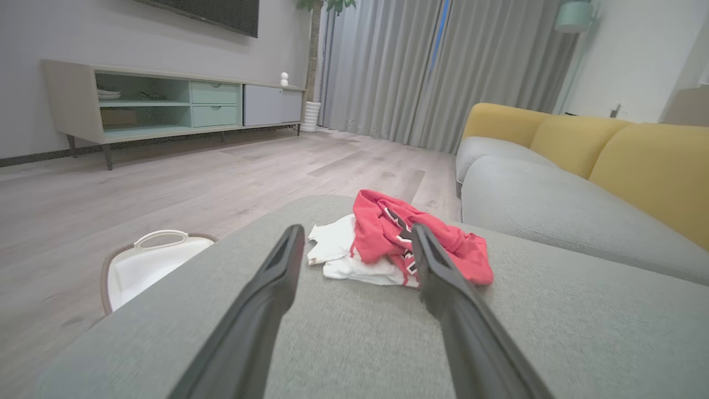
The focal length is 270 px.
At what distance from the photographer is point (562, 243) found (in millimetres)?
601

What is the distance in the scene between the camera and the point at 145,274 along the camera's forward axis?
0.613 meters

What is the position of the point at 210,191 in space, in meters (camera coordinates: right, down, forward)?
(-0.730, -0.105, 1.353)

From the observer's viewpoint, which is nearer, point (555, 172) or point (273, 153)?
point (555, 172)

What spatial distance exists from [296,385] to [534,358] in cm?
19.5

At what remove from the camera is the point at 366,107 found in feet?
12.287

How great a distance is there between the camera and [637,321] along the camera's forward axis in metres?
0.277

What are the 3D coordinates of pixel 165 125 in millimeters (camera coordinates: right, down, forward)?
(-1245, -571, 1742)

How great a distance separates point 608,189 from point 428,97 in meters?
2.642

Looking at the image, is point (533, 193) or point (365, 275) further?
point (533, 193)

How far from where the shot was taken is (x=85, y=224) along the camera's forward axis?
94.6cm

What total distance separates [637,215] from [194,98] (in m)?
2.227

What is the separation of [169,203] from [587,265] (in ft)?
4.653

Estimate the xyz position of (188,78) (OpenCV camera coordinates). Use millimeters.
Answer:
(-1025, -820, 1626)

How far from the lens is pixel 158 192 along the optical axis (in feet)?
4.149

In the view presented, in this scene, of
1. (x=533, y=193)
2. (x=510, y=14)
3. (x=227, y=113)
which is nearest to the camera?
(x=533, y=193)

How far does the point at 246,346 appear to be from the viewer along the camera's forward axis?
0.061m

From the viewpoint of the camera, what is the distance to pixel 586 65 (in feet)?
8.136

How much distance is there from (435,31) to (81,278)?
3846 millimetres

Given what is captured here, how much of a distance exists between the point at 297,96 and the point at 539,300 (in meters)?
2.887

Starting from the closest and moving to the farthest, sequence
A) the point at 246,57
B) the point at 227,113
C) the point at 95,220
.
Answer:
the point at 95,220, the point at 227,113, the point at 246,57

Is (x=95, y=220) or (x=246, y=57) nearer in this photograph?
(x=95, y=220)

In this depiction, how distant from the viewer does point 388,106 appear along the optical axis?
3654 millimetres
